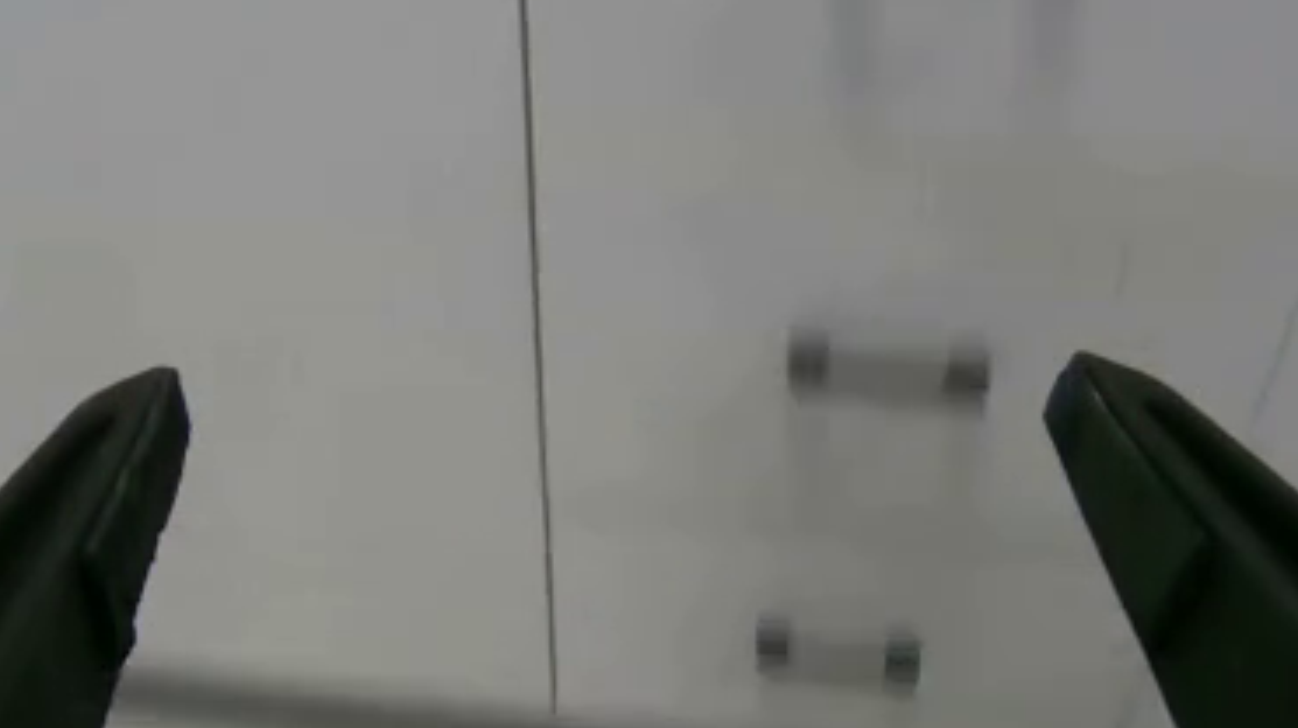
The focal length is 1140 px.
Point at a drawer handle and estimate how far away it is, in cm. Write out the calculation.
Location: (893, 379)
Opposite edges: (785, 364), (987, 377)
Span in pixels = √((987 − 785)² + (377 − 364)²) = 202 px
True span ≈ 10.4 cm
Distance from the camera = focal length × true span ÷ span in pixels = 1140 × 10.4 ÷ 202 = 58.7 cm
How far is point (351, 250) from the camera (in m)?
0.619
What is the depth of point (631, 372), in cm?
62.6
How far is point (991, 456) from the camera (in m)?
0.617
